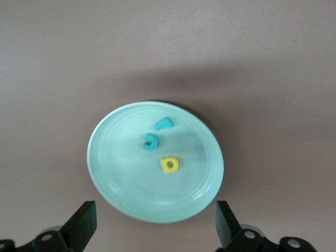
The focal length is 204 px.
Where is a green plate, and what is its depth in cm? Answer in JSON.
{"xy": [105, 173], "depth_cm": 31.2}
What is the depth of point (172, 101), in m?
0.278
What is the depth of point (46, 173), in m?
0.348
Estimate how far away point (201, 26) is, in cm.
24.2
